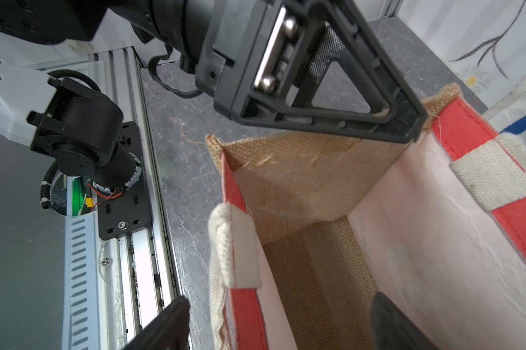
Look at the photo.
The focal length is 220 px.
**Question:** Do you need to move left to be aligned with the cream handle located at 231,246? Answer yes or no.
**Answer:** yes

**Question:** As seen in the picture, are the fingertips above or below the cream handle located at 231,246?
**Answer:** below

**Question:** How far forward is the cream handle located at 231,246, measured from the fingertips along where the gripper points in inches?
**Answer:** around 0.8 inches

